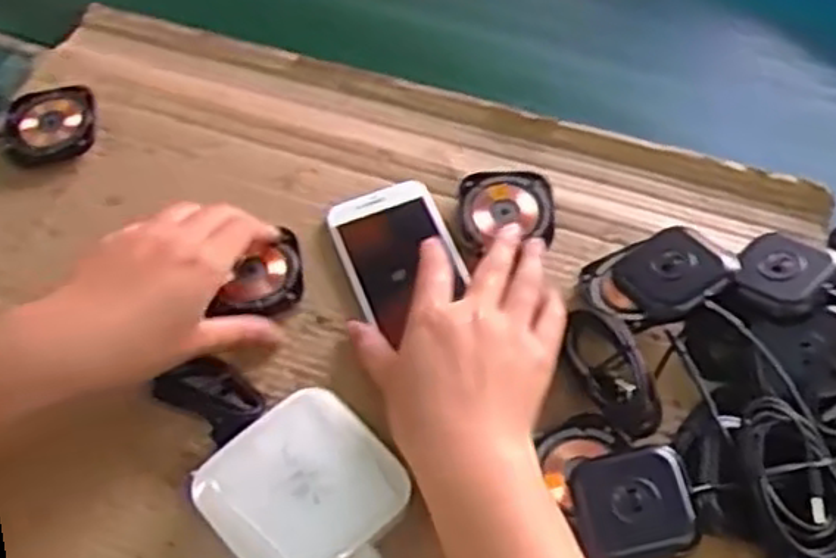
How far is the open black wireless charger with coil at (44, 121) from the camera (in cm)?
62.1
